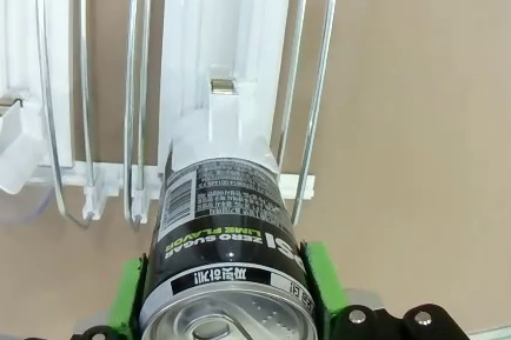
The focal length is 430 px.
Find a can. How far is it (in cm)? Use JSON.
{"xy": [227, 327], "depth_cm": 11.1}
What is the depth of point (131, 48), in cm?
22.5
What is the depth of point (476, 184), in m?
0.271
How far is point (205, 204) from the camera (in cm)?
13.9
